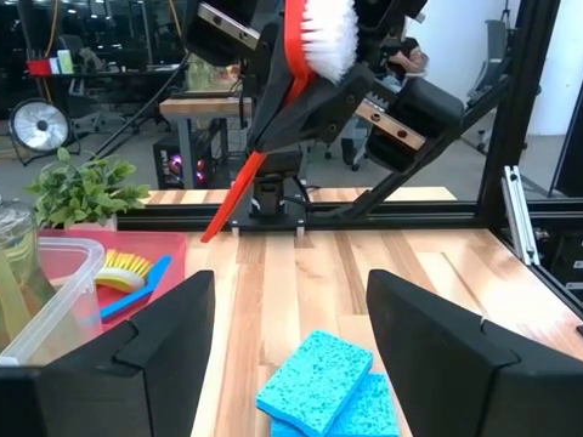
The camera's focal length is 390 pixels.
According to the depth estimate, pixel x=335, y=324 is 1.5 feet from the camera.
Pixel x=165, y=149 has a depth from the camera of 8.0 feet.
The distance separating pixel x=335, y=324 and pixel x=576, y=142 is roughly 9.5 feet.
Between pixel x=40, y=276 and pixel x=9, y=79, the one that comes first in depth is pixel x=40, y=276.
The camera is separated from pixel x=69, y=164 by 1.7 feet.
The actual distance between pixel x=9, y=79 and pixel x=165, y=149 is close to 10.3 feet.
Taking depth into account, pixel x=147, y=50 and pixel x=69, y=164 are 13.1 feet apart.
